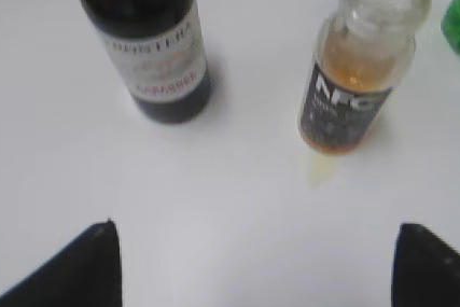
1. How do I reposition the tool tip sideways and up or down so it's aimed at the bottle at pixel (138,0)?
A) right: 56 millimetres; up: 37 millimetres
B) right: 56 millimetres; down: 37 millimetres
C) left: 56 millimetres; down: 37 millimetres
D) left: 56 millimetres; up: 37 millimetres
D
2. How far does the TCP still need to travel forward to reach the level of the bottle at pixel (138,0)?
A) 297 millimetres
B) 161 millimetres
B
